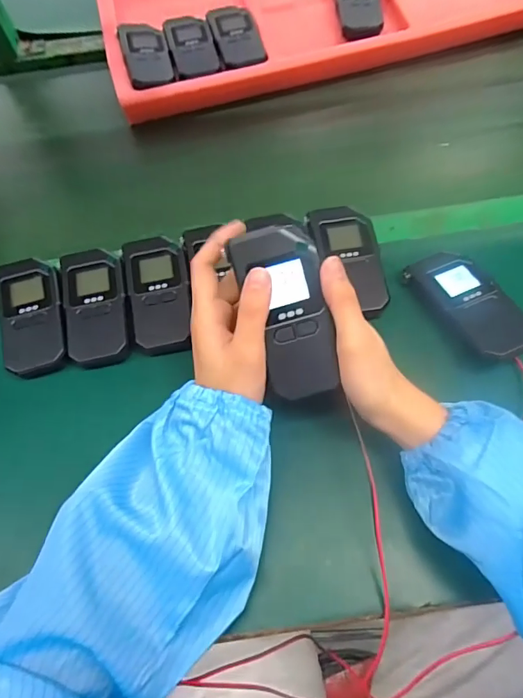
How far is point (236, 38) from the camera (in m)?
0.578
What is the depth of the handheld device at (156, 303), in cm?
43.0
